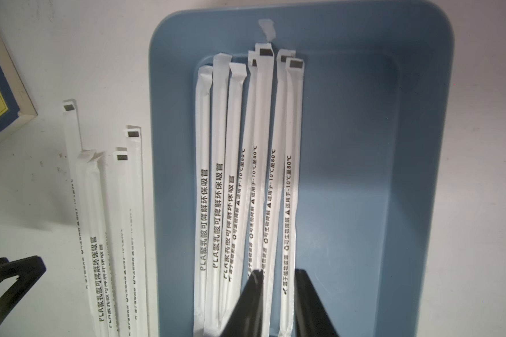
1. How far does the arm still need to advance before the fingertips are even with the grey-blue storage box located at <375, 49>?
About 10.3 cm
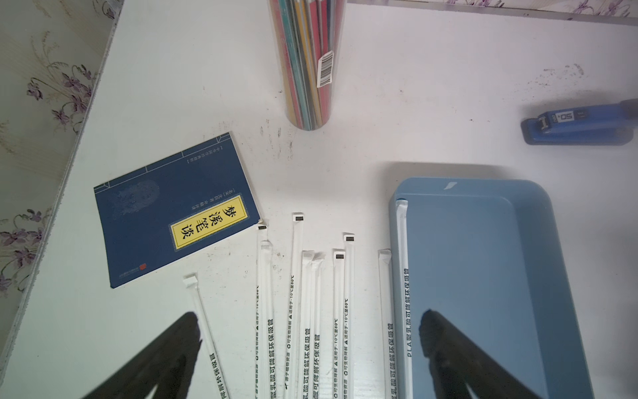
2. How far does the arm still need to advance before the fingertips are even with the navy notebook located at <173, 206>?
About 18.6 cm
